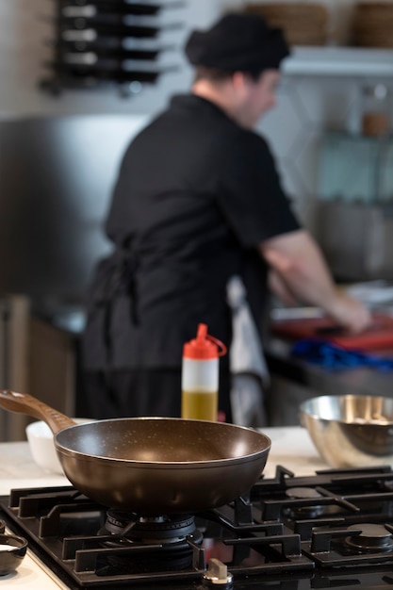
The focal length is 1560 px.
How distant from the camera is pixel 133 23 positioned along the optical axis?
463cm

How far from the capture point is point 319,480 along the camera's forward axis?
6.27ft

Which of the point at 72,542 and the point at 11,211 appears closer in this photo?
the point at 72,542

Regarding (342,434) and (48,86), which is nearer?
(342,434)

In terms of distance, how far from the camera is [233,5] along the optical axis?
4863 millimetres

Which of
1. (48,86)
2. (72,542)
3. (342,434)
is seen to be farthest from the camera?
(48,86)

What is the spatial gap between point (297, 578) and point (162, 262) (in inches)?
93.5

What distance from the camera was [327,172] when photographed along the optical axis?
5501 millimetres

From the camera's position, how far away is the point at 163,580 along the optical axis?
1.42m

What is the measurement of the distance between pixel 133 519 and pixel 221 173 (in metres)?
2.19

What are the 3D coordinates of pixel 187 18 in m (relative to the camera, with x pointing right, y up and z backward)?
(-0.03, 0.83, -4.71)

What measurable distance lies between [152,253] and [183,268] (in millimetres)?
112

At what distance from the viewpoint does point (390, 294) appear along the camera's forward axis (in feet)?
15.6

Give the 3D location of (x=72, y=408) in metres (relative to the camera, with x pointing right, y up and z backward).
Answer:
(-0.34, -0.31, -4.28)

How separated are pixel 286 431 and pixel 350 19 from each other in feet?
10.2

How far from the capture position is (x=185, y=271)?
3.76m

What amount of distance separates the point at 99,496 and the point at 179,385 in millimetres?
2204

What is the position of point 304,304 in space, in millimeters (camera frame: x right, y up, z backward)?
(326, -30, -4698)

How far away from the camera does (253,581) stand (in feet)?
4.75

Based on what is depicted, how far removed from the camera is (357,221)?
17.2 ft

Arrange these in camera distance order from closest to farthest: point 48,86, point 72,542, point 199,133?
point 72,542
point 199,133
point 48,86

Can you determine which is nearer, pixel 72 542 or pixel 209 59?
pixel 72 542

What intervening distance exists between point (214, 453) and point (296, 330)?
2.50 m
